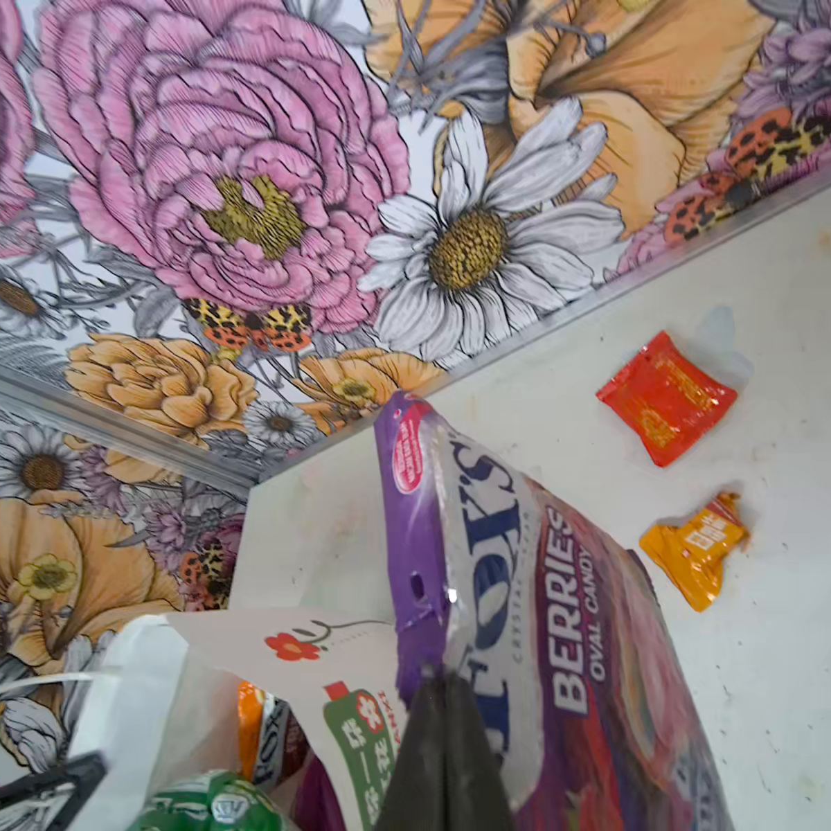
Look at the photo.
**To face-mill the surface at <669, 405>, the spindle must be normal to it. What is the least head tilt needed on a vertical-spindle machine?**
13 deg

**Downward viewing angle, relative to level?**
39 deg

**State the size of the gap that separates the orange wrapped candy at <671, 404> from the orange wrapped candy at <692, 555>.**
53 mm

